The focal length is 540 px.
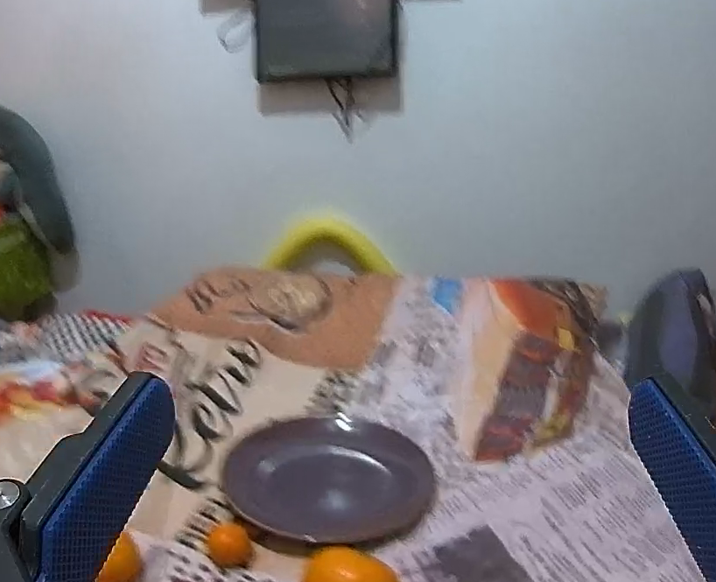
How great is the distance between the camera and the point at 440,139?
1.468 meters

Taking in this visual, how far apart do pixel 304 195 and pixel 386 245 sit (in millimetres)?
283

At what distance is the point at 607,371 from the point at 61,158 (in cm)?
172.2

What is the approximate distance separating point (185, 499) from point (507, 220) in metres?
1.287

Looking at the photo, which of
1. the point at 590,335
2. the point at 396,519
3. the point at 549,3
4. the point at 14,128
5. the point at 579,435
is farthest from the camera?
the point at 14,128

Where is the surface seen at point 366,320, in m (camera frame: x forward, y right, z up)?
(0.793, 0.012, -0.044)

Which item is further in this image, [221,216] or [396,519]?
[221,216]

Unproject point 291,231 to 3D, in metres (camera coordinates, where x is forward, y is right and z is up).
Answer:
(1.601, -0.200, 0.175)

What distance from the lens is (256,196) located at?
1.583 m

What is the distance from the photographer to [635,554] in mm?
362

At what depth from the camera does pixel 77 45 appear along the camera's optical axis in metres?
1.471

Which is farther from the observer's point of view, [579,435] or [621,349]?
[621,349]

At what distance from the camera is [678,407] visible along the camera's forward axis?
0.093 meters

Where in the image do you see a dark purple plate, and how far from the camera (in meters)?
(327, 478), 0.491 meters

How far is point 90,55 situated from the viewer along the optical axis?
147.7 cm

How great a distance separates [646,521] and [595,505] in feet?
0.163

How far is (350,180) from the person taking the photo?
1.537m

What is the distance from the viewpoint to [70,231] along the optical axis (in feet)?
5.322
